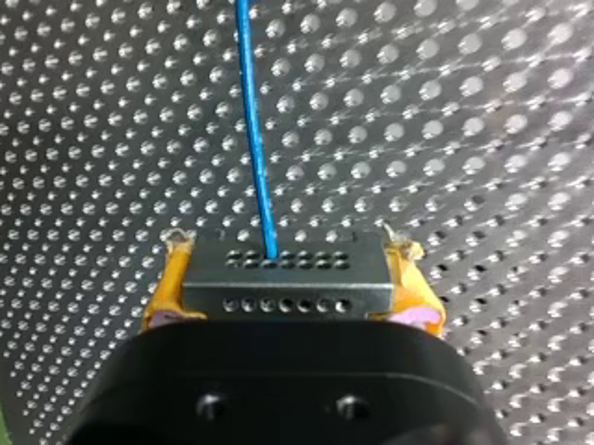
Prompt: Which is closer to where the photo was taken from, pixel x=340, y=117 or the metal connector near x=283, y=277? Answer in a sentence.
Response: Checking pixel x=340, y=117 against the metal connector near x=283, y=277, the one with less depth is the metal connector near x=283, y=277.

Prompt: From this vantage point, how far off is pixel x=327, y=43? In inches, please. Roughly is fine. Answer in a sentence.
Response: In this image, the depth of pixel x=327, y=43 is roughly 12 in.

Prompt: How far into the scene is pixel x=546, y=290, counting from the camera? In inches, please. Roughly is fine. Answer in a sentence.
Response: From where the picture was taken, pixel x=546, y=290 is about 12 in away.

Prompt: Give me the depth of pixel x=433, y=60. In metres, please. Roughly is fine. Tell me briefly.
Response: Pixel x=433, y=60 appears at a camera distance of 0.28 m.

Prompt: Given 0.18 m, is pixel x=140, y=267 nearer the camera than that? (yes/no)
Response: No.

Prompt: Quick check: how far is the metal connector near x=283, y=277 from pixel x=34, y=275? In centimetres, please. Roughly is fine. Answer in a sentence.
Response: Going straight from the metal connector near x=283, y=277 to pixel x=34, y=275 covers 38 cm.

